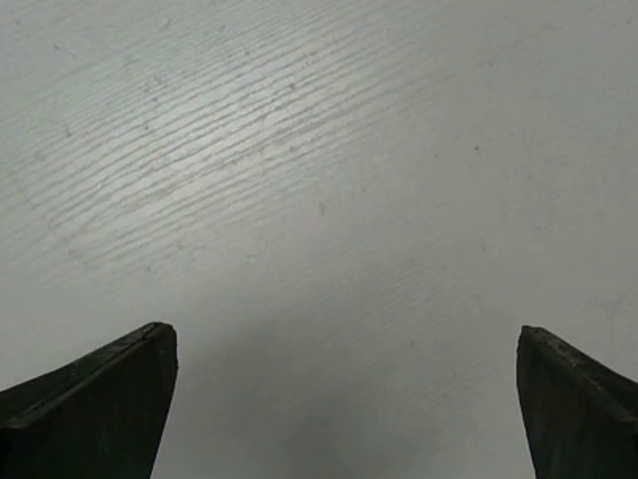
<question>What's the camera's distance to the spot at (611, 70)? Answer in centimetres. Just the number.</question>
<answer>34.3</answer>
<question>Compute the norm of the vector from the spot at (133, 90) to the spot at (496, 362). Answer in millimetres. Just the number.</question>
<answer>234</answer>
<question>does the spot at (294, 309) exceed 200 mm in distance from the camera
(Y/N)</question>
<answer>Y</answer>
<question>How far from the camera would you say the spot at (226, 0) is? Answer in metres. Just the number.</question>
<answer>0.314</answer>
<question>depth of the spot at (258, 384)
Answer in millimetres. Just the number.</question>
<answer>316</answer>
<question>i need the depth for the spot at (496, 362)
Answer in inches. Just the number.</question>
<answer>13.1</answer>
